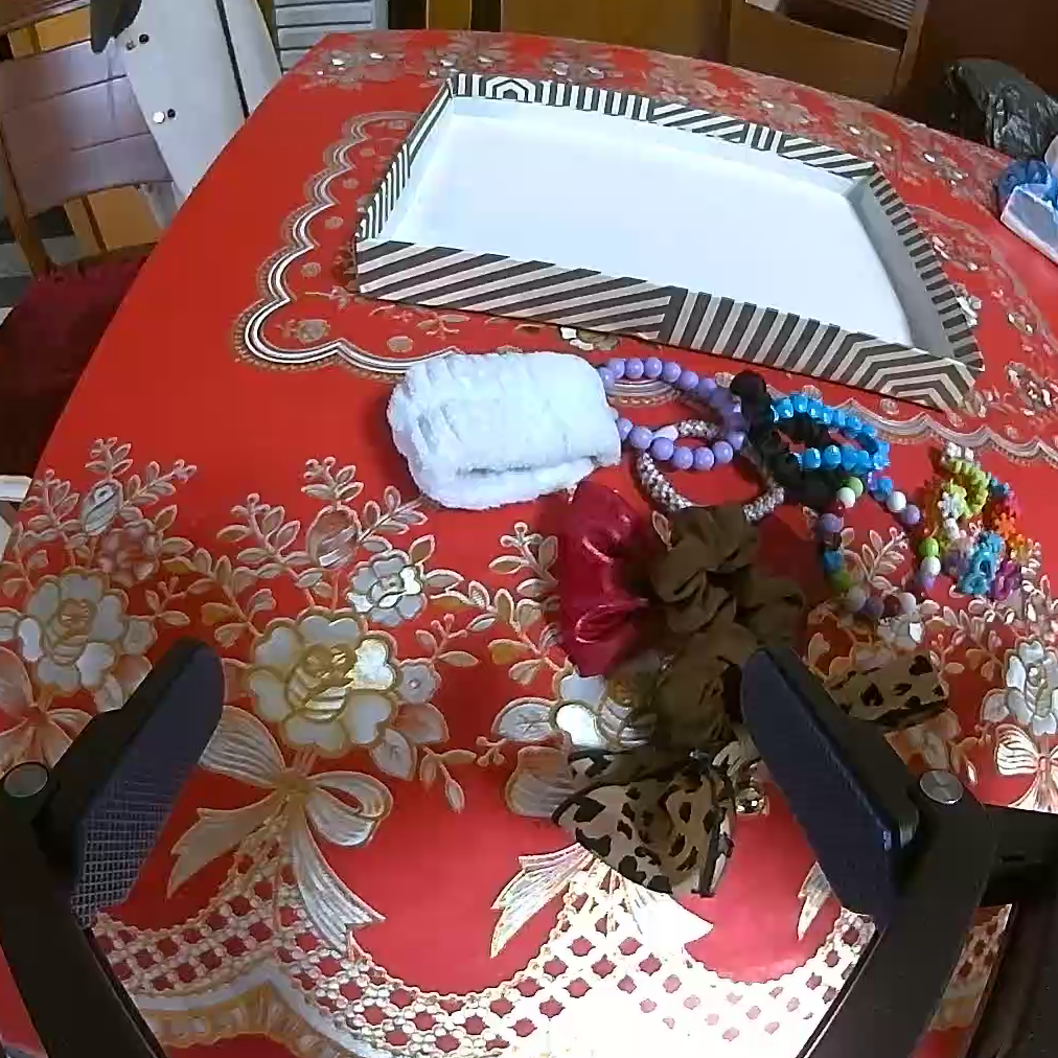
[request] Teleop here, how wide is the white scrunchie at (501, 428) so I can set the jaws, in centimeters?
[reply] Roughly 5.5 cm.
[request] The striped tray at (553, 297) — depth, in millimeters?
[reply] Its depth is about 282 mm.
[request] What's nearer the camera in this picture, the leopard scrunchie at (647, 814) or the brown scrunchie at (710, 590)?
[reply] Should be the leopard scrunchie.
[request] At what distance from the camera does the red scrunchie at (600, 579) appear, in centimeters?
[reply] Estimated at 21.0 cm.
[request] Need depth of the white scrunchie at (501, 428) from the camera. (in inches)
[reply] It's about 8.6 in away.
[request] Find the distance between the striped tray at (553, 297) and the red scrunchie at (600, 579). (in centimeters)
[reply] Just about 13.6 cm.
